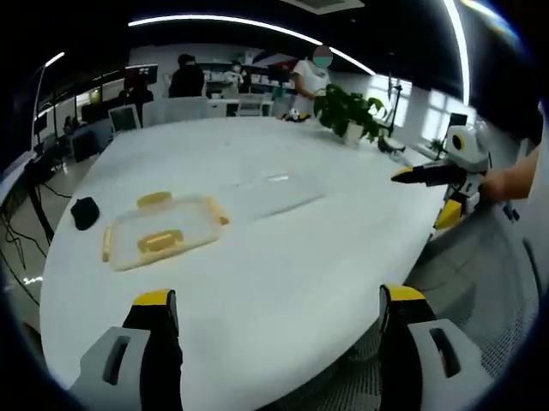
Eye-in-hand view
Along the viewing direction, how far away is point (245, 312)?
159 millimetres
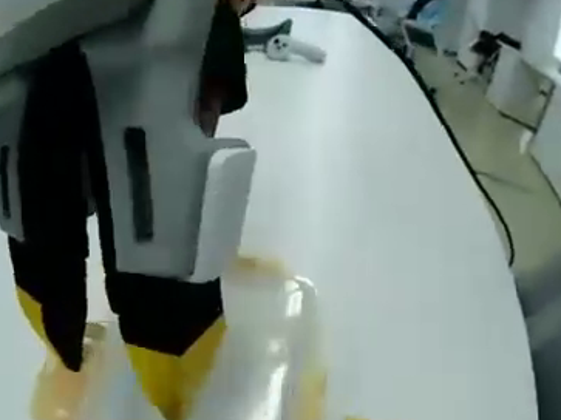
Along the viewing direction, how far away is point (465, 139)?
2319 millimetres
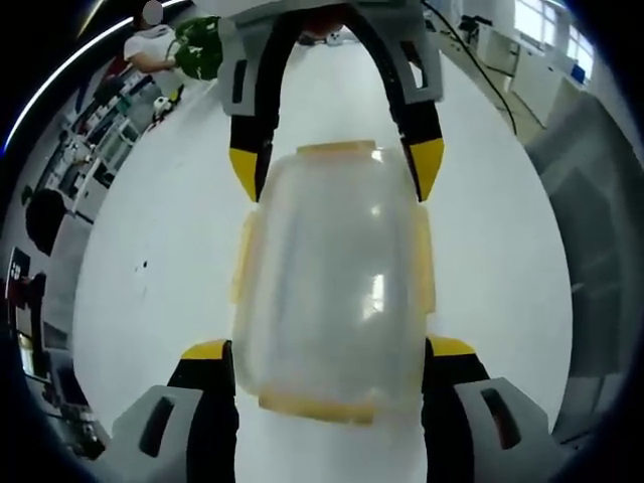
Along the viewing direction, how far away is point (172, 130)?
444 millimetres
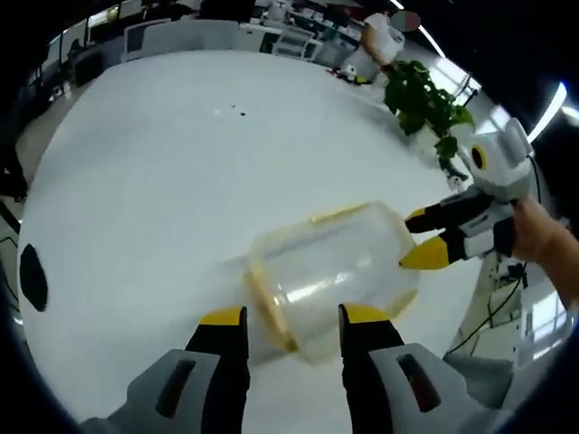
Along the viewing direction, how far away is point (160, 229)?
175 millimetres
